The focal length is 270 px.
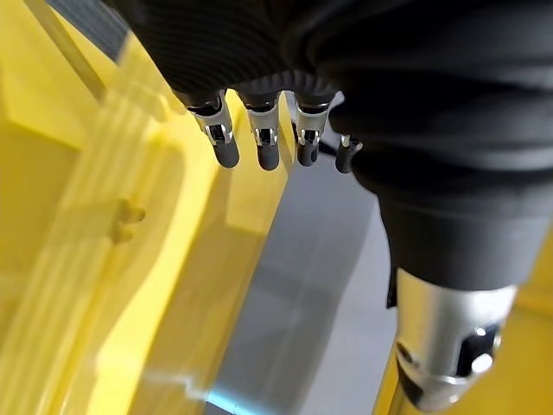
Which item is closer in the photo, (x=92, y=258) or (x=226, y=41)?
(x=226, y=41)

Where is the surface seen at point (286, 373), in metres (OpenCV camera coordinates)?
(0.010, 0.384, 0.691)

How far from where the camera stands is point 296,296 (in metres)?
0.704

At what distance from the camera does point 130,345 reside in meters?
0.194

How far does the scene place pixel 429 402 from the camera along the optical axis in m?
0.073

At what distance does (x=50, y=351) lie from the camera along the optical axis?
0.142 meters

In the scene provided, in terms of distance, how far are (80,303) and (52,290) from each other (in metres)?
0.018

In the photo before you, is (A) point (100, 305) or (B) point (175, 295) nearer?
(A) point (100, 305)

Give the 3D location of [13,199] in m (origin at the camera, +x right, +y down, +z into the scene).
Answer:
(-0.337, -0.030, 0.338)

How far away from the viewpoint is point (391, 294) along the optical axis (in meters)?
0.073

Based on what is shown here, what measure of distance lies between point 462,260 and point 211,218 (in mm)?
241

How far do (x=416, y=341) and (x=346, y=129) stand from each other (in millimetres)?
55

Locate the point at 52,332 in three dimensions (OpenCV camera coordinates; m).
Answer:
(-0.122, 0.058, 0.143)

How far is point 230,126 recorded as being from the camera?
144mm

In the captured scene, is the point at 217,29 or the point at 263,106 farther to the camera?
the point at 263,106

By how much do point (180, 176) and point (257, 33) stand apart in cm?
15.0

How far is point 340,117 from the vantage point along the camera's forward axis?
60 mm

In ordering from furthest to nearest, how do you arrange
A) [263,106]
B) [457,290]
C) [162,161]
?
[162,161], [263,106], [457,290]

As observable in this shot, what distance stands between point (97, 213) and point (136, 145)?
0.044 metres

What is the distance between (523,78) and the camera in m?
0.041

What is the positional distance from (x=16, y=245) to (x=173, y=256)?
0.940 feet

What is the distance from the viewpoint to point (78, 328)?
14.5 cm

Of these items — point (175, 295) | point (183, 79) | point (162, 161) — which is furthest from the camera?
point (175, 295)
